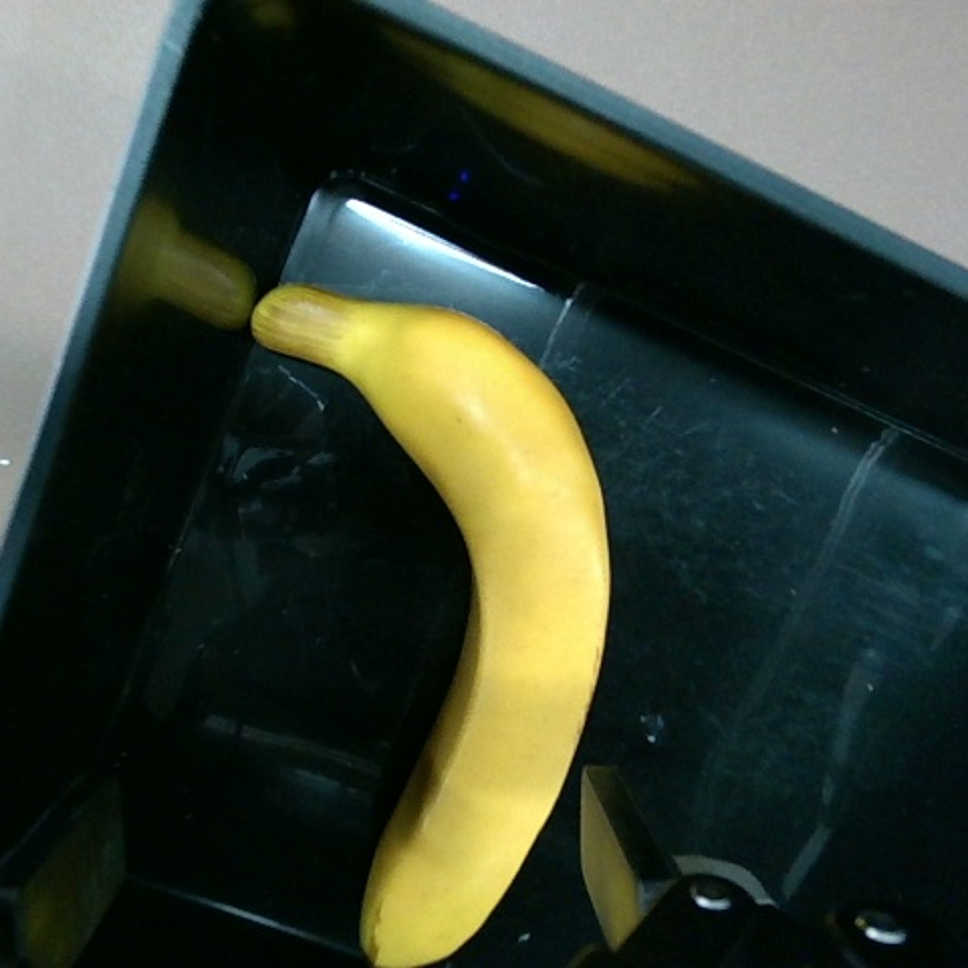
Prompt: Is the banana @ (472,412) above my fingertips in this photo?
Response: Yes

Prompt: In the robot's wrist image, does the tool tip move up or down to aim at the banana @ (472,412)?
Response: Up

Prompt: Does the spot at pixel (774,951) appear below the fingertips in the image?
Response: Yes

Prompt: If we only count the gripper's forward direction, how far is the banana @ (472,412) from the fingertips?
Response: 3.2 cm

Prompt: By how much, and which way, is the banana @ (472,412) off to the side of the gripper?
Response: Right: 2.6 cm

